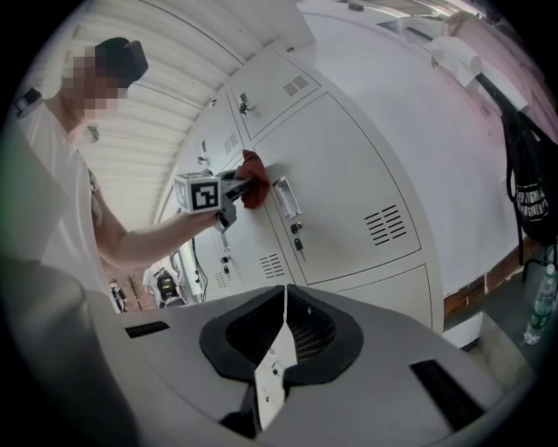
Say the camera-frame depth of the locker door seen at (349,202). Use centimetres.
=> 24.0
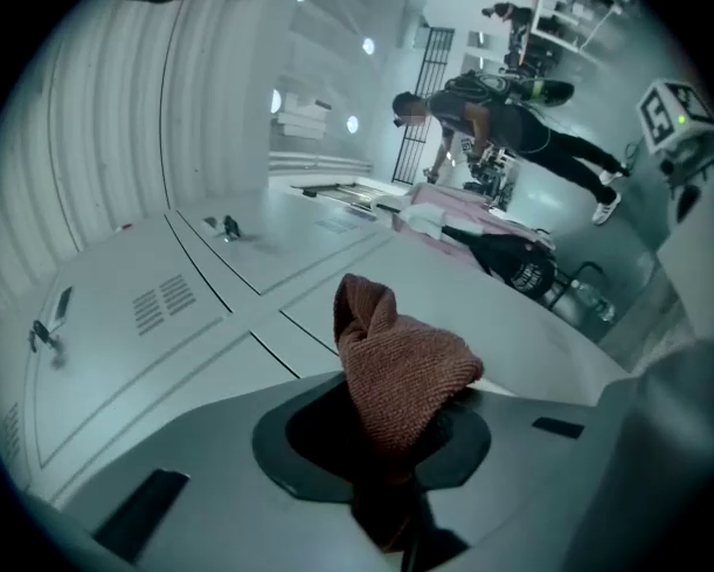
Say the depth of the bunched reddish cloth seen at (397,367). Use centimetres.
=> 6.5
